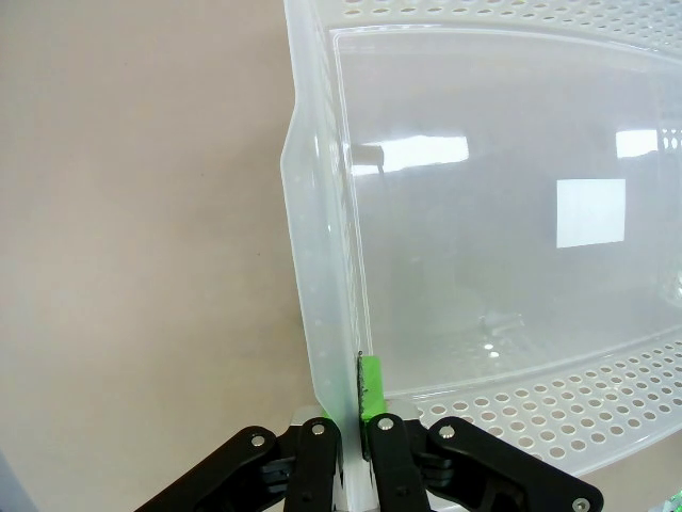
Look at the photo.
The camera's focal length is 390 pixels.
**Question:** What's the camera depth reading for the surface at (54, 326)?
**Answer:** 22.5cm

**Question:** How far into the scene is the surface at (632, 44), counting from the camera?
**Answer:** 15.6cm

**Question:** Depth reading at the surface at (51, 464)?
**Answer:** 26.8cm

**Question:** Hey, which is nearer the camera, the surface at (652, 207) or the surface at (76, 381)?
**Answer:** the surface at (652, 207)

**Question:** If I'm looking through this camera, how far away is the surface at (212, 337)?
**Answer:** 21.6cm

